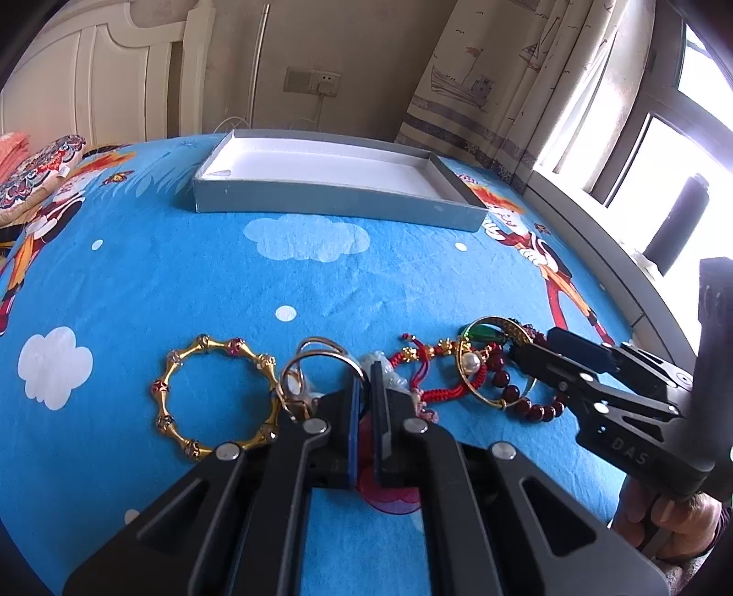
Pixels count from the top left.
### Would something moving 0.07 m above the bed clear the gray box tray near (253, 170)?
yes

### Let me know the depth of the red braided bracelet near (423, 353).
approx. 0.161 m

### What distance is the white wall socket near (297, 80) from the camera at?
approx. 0.663 m

